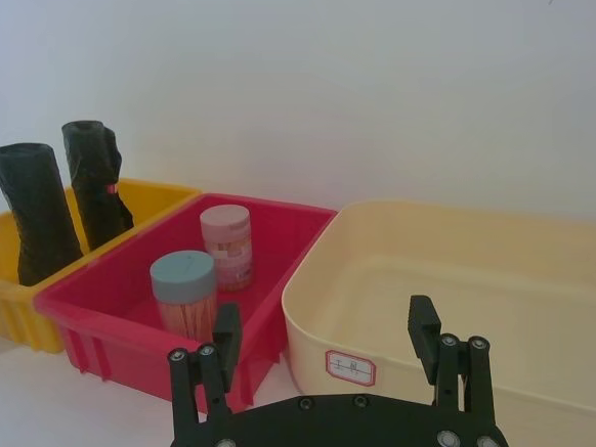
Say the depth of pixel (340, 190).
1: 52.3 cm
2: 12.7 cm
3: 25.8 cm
1
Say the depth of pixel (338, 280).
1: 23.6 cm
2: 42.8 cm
2
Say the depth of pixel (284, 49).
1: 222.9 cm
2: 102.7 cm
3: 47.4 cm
3
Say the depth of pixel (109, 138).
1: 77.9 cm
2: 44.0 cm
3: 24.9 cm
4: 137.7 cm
2
